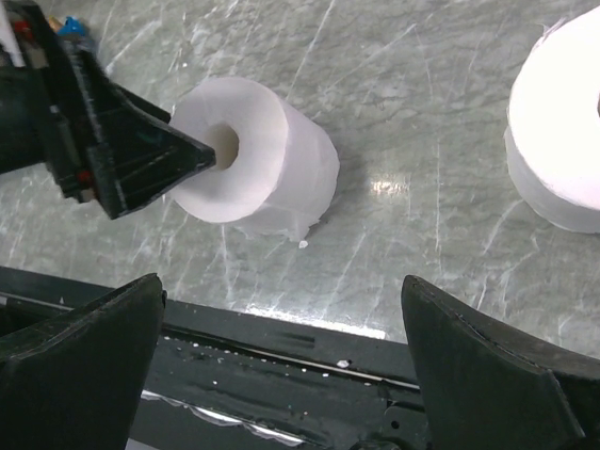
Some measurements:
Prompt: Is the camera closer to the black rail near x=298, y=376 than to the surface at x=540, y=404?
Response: No

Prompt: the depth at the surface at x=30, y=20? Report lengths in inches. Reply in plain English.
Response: It's roughly 8.7 inches from the lens.

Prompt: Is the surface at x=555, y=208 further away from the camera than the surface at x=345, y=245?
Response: No

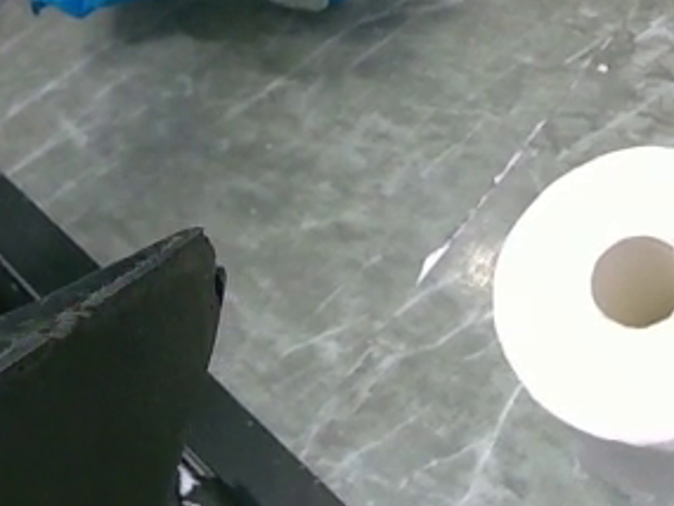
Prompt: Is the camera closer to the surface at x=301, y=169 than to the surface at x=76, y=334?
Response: No

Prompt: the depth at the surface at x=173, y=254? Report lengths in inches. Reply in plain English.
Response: It's roughly 5.5 inches from the lens.

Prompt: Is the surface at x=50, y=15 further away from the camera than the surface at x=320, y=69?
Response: Yes

